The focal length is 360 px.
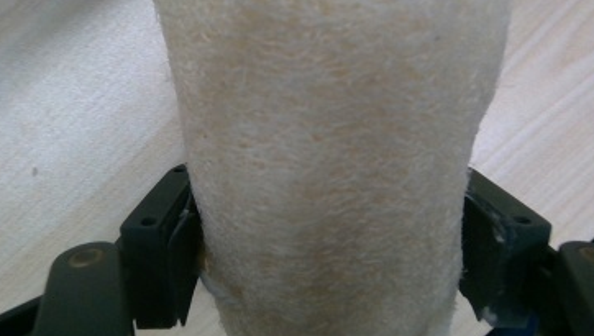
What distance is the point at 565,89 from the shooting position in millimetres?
130

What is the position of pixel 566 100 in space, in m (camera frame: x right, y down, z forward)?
(0.097, -0.024, 0.131)

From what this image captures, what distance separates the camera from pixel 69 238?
102 millimetres

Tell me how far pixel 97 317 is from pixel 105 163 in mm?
63

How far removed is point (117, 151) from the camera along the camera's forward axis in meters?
0.100

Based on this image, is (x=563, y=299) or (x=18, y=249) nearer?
(x=563, y=299)

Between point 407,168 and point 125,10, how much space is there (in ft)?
0.283

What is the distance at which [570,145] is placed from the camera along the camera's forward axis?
0.136 meters

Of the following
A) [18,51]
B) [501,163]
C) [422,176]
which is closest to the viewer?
[422,176]

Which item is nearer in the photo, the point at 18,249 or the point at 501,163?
the point at 18,249

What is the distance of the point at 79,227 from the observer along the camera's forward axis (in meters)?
0.102

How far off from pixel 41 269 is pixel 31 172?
3.0 cm

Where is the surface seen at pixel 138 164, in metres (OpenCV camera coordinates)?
(-0.046, -0.001, 0.102)

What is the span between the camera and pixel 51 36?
8.9 cm

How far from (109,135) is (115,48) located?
2.4 cm

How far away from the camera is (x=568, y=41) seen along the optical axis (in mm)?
125

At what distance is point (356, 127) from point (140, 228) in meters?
0.043

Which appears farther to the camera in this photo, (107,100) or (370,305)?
(107,100)

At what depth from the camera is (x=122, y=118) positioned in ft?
0.321

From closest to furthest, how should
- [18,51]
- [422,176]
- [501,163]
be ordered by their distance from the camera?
[422,176] → [18,51] → [501,163]

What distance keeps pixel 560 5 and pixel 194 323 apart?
0.160 meters

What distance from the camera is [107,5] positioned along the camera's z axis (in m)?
0.090

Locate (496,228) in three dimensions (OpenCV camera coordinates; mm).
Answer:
(37, 11, 68)
